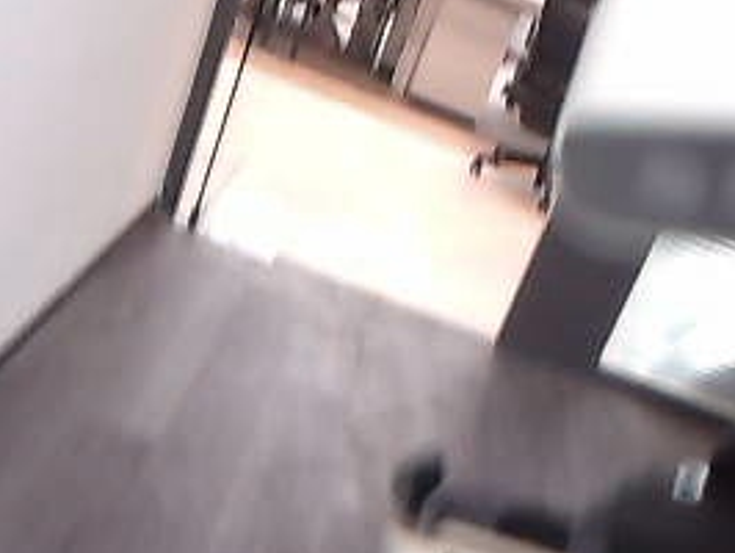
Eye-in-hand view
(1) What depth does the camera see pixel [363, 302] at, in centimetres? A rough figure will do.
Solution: 331 centimetres
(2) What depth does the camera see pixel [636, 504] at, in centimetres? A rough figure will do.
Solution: 18 centimetres
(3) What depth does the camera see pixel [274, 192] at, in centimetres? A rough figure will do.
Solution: 369 centimetres
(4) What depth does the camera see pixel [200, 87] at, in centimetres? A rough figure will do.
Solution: 303 centimetres
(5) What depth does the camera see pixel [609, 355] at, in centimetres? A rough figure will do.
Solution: 341 centimetres
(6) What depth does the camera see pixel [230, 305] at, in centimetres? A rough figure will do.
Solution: 294 centimetres
